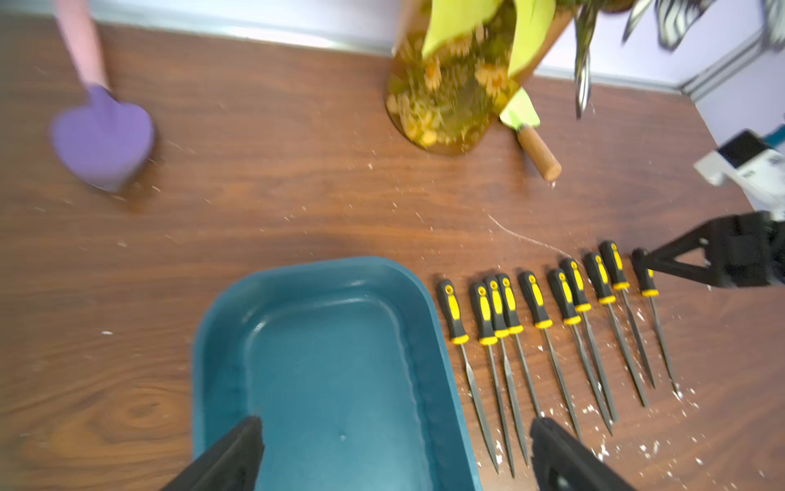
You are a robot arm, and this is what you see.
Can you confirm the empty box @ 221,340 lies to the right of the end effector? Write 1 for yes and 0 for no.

0

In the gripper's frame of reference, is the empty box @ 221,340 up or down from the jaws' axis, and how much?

down: 48 mm

